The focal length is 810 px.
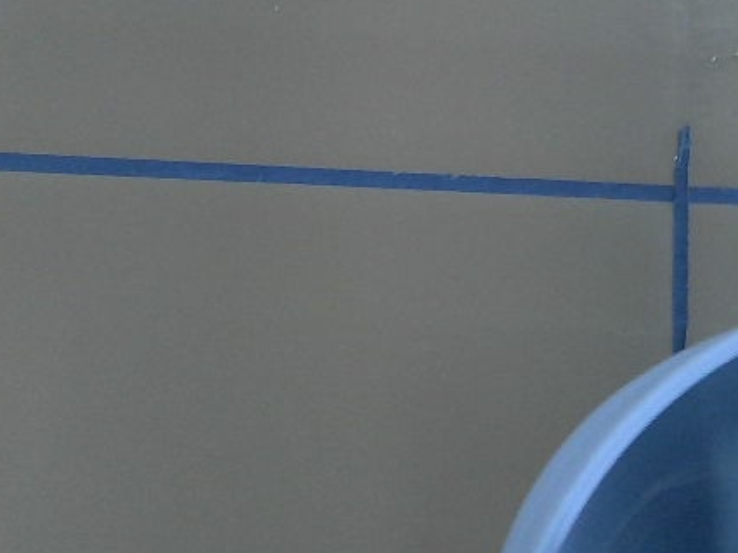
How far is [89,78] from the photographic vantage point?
1.467 ft

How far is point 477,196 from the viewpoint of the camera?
1.482ft

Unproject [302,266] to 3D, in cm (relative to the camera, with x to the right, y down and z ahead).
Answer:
(-3.6, -0.6, 44.5)

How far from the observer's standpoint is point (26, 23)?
0.448 metres

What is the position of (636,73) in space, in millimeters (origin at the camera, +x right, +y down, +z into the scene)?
(156, -118, 459)

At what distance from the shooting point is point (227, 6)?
45.3cm

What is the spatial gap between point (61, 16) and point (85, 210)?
108mm

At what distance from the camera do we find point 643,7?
462mm

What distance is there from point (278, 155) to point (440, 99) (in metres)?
0.097

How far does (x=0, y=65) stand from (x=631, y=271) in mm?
365

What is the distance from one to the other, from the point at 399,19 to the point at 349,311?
0.552 ft

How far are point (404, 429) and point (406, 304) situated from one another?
0.223ft

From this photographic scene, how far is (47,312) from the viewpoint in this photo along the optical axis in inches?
17.24

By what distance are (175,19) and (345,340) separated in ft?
0.659

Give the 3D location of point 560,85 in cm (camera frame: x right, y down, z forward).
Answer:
(11.1, -11.0, 45.7)

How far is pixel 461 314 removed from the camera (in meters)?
0.447

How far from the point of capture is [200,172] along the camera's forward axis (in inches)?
17.58

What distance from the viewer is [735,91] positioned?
460 millimetres
